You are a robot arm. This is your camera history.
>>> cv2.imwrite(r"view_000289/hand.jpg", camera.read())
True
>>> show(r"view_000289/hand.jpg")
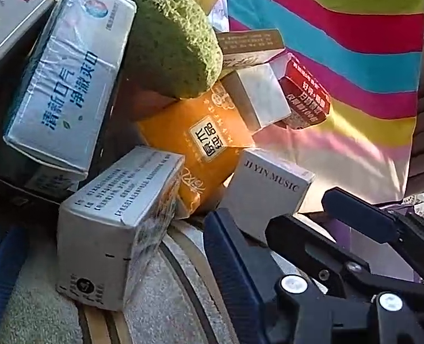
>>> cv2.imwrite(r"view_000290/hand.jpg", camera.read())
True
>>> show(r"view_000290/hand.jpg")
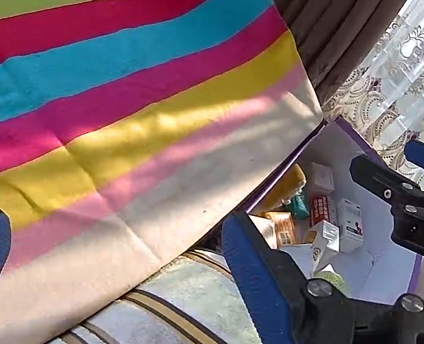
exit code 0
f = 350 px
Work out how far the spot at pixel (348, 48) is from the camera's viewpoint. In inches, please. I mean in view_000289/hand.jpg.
About 19.6 in.
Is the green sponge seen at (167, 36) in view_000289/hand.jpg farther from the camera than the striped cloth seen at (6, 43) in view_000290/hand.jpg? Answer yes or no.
No.
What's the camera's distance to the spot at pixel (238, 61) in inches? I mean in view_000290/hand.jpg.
About 17.8 in.
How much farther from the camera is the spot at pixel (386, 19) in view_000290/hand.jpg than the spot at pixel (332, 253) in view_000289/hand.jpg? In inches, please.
29.0 in.
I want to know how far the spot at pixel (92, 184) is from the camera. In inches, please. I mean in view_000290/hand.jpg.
About 10.1 in.
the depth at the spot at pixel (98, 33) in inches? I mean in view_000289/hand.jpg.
About 3.9 in.
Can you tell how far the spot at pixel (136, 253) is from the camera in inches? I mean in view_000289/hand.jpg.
About 4.0 in.
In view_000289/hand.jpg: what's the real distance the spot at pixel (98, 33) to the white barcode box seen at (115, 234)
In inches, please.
About 2.4 in.
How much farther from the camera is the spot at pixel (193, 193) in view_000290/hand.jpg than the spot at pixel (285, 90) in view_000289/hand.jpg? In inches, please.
1.9 in.
